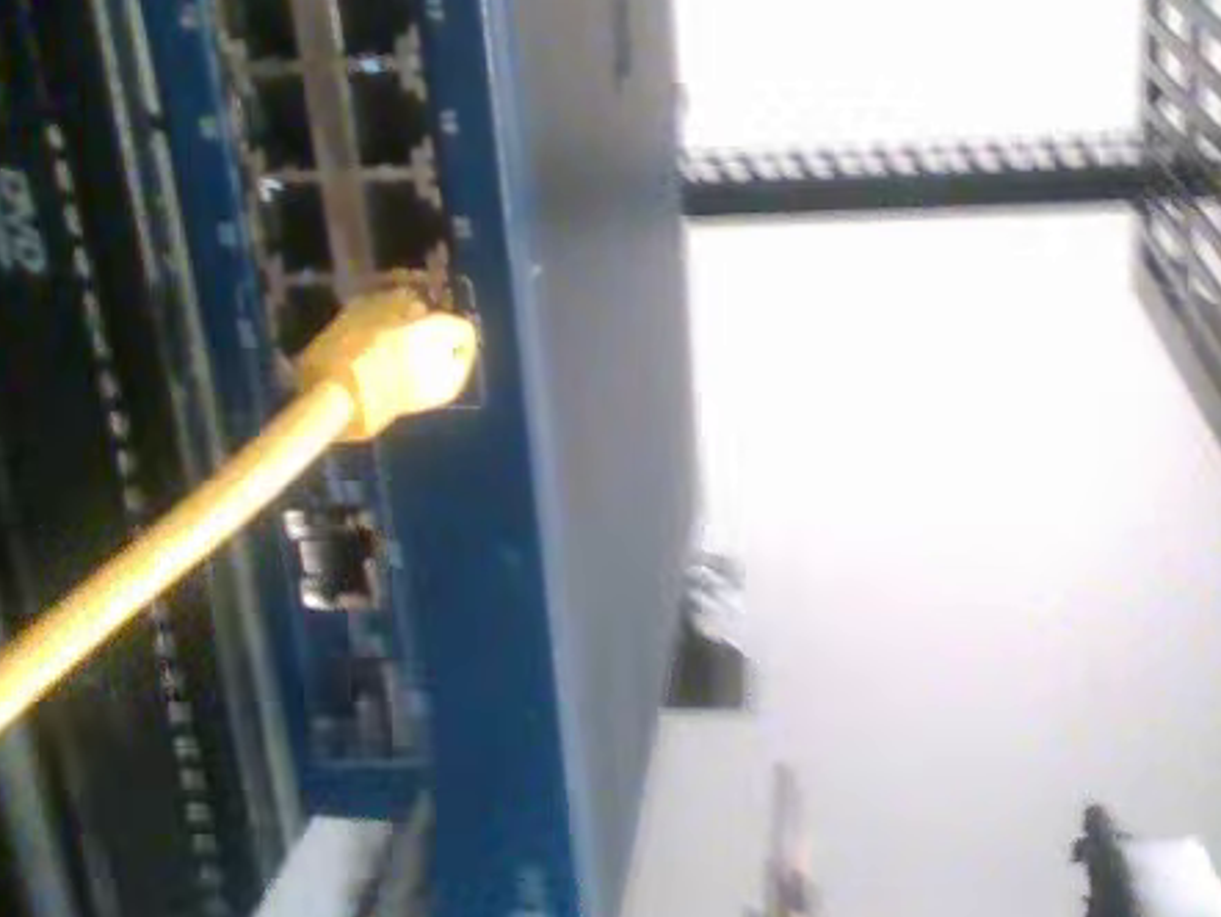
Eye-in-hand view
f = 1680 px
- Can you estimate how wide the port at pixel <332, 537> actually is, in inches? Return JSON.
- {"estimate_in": 0.4}
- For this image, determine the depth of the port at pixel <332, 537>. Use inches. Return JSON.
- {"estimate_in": 9.3}
